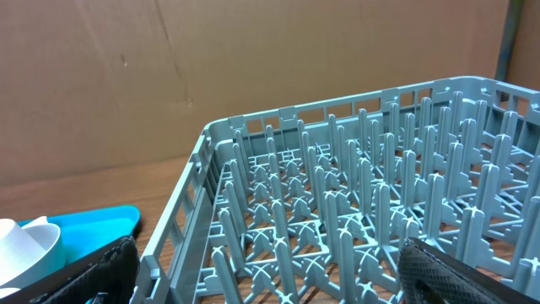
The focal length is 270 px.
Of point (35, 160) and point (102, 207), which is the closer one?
point (102, 207)

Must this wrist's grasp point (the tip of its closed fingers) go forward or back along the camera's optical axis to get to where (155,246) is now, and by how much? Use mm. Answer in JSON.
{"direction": "forward", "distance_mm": 130}

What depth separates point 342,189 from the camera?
41.4 centimetres

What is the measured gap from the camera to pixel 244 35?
53.2 centimetres

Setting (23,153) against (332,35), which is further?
(23,153)

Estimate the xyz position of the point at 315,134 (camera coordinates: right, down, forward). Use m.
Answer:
(0.088, -0.030, 0.507)

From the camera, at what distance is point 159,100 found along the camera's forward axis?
23.05 inches

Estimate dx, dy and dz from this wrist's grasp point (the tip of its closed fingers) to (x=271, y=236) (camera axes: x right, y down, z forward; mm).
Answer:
(4, 65, 225)

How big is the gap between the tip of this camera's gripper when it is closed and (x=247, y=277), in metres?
0.224

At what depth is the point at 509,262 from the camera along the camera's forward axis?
10.48 inches

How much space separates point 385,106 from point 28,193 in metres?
0.781

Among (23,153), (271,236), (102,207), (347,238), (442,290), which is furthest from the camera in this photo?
(23,153)

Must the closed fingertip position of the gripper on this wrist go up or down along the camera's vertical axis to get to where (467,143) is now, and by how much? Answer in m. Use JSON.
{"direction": "up", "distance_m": 0.045}

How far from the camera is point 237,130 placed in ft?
1.661

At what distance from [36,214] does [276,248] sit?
545mm

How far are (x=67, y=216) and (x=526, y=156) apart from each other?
70.6 cm

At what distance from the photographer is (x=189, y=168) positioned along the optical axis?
13.80 inches

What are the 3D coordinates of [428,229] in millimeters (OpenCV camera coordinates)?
(169, 83, 287)

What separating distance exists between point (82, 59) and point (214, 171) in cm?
36.3

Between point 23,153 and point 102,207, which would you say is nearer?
point 102,207

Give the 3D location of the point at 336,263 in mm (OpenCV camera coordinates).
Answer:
(72, 118, 288)

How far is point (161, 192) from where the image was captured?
1.682 ft

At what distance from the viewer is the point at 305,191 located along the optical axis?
0.414m

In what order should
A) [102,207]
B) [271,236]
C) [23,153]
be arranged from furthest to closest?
[23,153], [102,207], [271,236]

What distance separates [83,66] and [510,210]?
73.7cm

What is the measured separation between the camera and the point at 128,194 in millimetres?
528

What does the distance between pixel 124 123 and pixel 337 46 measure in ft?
1.591
